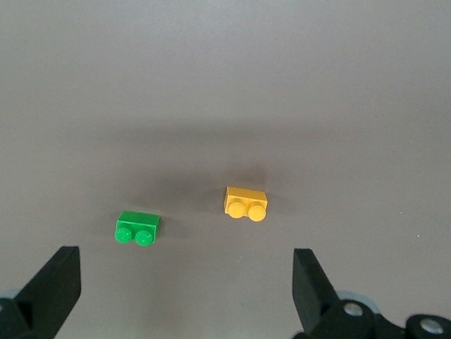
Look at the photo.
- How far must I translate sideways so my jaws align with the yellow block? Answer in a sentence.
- The lateral offset of the yellow block from the gripper fingertips is 0.063 metres right.
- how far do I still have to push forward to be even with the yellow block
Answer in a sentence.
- Counting only the direction the gripper points, the yellow block is ahead of the jaw tips by 0.385 metres.
